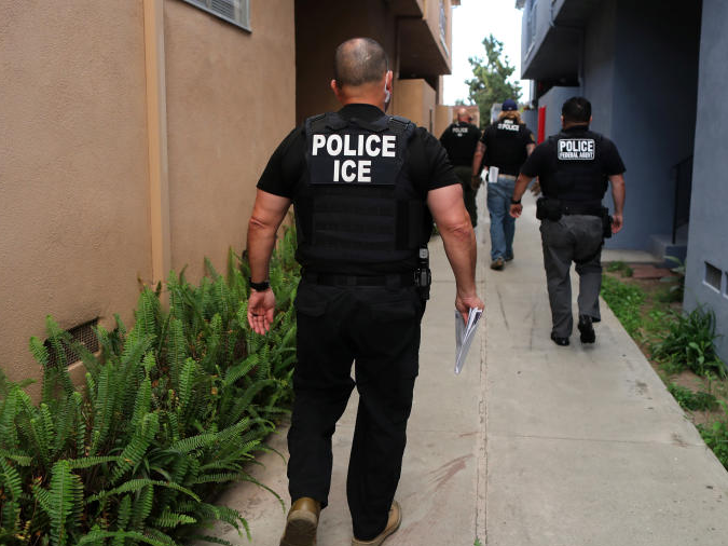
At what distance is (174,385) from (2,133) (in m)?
1.31

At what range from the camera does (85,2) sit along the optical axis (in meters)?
3.65

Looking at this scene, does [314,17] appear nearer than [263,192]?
No

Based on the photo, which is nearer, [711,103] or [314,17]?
[711,103]

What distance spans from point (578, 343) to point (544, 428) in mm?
1809

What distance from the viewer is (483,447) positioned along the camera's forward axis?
401cm

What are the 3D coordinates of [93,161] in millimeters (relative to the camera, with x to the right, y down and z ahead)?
(-1359, -561, 3741)

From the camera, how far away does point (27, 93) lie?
3220 millimetres

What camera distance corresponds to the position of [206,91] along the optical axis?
5116 millimetres

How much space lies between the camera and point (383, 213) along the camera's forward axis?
2.74 metres

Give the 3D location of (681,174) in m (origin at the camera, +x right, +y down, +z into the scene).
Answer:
(4.24, -1.32, 9.93)

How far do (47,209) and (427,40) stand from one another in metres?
14.4

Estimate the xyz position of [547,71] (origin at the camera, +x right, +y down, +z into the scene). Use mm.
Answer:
(5243, -5753, 21196)

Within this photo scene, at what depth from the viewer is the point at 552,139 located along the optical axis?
18.4 feet

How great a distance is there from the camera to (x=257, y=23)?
612cm

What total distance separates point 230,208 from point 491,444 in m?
2.69

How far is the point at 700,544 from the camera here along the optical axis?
3.04 meters

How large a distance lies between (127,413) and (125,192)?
1456 millimetres

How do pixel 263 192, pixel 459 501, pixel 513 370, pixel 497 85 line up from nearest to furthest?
pixel 263 192 < pixel 459 501 < pixel 513 370 < pixel 497 85

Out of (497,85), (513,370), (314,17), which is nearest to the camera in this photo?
(513,370)

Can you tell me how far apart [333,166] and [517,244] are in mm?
8091

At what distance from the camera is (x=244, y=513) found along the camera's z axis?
3.31 meters

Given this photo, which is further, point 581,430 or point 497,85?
point 497,85
